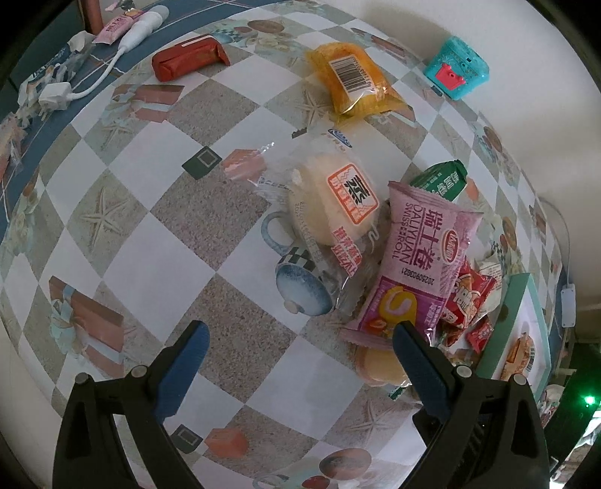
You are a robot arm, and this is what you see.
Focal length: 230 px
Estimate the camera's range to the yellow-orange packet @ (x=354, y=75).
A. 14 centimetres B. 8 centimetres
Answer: A
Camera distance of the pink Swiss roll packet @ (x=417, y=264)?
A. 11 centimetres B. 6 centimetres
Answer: A
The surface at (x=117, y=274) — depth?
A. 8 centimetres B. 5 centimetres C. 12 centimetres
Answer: C
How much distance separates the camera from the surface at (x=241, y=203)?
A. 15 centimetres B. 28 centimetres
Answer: A
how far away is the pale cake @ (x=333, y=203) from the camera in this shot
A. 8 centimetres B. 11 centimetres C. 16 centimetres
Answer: B
